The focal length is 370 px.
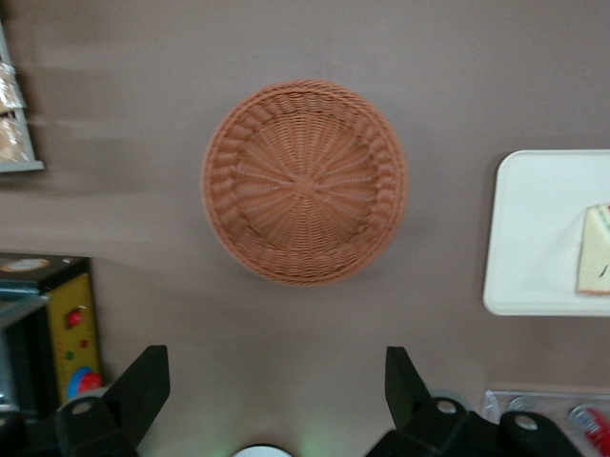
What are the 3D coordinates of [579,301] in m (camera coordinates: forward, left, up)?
(0.604, -0.448, -0.112)

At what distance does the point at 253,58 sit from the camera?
54.1cm

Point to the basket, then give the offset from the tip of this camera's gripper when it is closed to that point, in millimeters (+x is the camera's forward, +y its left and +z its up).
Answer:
(305,182), offset (404, -9, 131)

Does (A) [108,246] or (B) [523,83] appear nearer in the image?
(B) [523,83]

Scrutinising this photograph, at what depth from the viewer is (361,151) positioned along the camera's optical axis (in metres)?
0.550

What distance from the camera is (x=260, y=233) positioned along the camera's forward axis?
0.590 metres

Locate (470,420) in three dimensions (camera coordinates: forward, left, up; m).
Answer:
(0.101, -0.045, -0.052)

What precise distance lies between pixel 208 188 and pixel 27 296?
0.954ft

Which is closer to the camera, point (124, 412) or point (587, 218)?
point (124, 412)

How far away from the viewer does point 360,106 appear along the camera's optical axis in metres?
0.492

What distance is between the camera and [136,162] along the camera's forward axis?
0.585 m

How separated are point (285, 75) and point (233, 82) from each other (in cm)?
7.9

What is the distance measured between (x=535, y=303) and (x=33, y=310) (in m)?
0.761

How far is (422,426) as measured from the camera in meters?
0.097

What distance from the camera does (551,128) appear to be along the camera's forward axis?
0.545 metres

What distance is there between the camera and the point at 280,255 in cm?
58.7

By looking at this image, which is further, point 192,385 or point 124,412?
point 192,385

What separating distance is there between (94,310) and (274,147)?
431mm
